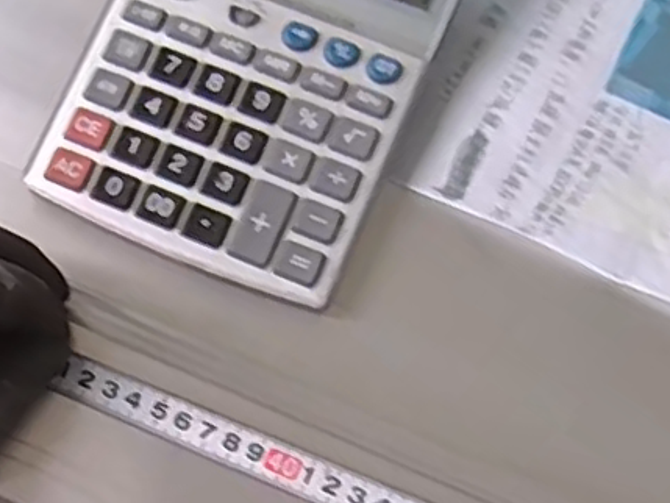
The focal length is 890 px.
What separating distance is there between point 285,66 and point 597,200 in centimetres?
15.4

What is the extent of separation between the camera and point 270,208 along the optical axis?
39.2 cm

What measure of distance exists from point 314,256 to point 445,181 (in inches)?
3.01

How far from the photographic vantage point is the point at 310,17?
0.422m

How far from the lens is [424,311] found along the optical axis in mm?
402

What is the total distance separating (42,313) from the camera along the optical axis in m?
0.311

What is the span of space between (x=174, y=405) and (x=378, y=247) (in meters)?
0.129

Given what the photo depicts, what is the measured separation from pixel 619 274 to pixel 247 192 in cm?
16.7

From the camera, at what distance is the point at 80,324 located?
1.102ft

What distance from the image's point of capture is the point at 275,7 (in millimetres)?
422

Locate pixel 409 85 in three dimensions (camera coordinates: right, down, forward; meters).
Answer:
(0.029, -0.072, 0.421)

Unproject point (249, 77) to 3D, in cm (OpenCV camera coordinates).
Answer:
(-4.1, -7.6, 40.9)

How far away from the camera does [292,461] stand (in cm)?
32.7

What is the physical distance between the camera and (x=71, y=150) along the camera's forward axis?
1.265ft

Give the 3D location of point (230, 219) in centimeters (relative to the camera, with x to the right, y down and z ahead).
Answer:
(-4.7, -1.3, 38.9)

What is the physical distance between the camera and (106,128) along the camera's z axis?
15.45 inches
